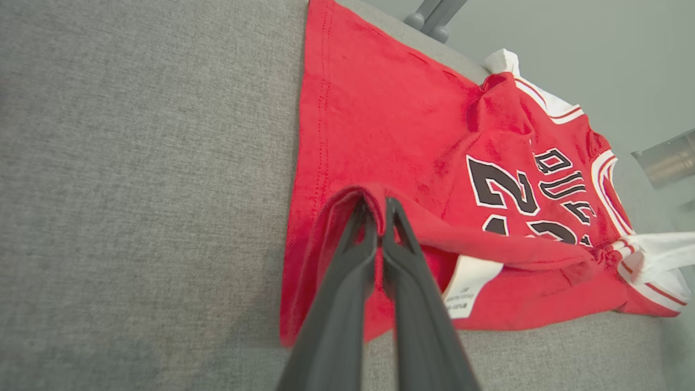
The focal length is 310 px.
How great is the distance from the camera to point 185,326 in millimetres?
116

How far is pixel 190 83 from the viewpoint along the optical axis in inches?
6.06

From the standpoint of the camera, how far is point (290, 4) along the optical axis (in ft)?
0.716

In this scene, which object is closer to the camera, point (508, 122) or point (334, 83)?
point (334, 83)

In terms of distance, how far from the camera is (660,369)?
263 millimetres

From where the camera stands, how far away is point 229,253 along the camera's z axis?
0.132 m

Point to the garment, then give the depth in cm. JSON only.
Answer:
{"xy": [407, 131], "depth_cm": 21.0}

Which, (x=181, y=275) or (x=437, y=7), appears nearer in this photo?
(x=181, y=275)

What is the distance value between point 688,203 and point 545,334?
3.488 meters

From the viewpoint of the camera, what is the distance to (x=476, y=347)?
0.558 feet

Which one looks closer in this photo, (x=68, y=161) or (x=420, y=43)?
(x=68, y=161)

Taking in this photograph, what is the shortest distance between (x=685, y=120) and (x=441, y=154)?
1.232 m

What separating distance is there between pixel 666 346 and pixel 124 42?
0.508 metres

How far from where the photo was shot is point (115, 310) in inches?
4.27

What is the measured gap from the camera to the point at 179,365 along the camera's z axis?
0.364 ft

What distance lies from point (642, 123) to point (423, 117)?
44.06 inches

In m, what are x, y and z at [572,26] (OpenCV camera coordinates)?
(0.472, -0.356, 0.602)

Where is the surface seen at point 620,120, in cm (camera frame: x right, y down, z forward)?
(84.5, -23.4, 88.2)
